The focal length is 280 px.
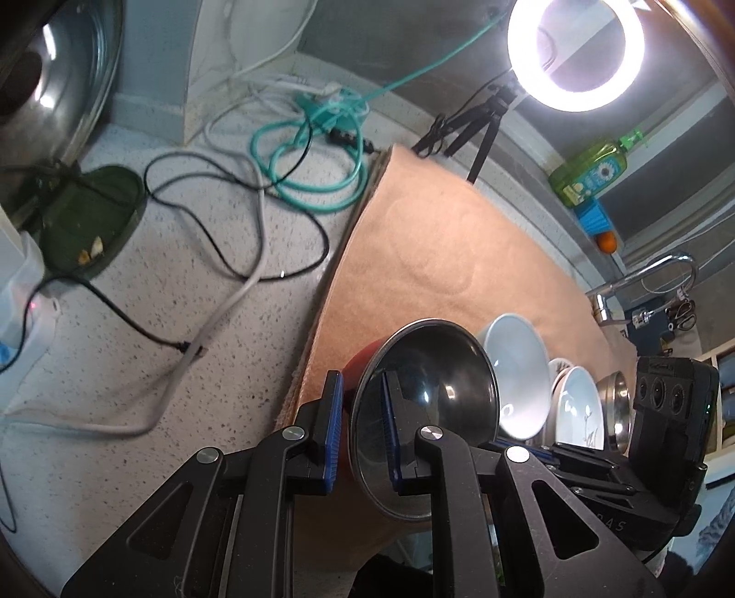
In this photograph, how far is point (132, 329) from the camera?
6.60 inches

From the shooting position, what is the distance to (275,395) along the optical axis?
0.204 m

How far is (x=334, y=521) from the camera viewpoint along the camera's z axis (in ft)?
0.541

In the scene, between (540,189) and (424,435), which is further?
(540,189)

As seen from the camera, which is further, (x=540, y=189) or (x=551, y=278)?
(x=540, y=189)

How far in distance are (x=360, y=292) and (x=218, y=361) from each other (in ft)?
0.414

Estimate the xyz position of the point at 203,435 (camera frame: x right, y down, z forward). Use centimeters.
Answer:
(-11.7, 9.6, 16.8)

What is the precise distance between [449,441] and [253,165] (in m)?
0.311

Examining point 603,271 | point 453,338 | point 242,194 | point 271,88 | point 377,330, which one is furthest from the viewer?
point 603,271

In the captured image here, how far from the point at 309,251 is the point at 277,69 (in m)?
0.360

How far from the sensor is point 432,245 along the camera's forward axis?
292 millimetres

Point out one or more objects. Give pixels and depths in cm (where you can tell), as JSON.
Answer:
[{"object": "green dish-soap bottle", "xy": [592, 171]}, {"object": "chrome sink faucet", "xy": [641, 273]}, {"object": "speckled stone countertop", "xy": [150, 284], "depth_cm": 18.6}]

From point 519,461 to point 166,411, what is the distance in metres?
0.216

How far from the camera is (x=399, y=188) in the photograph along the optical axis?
301 millimetres

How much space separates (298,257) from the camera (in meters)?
0.256

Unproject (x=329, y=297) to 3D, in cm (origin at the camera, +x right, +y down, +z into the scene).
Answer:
(-2.5, -0.6, 21.2)

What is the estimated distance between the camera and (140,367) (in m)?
0.162

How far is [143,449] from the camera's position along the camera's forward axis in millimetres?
140
